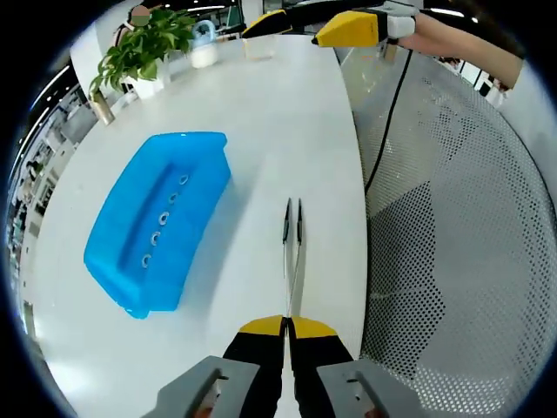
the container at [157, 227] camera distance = 0.165 metres
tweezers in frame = Yes
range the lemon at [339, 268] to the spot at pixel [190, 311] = Not in frame
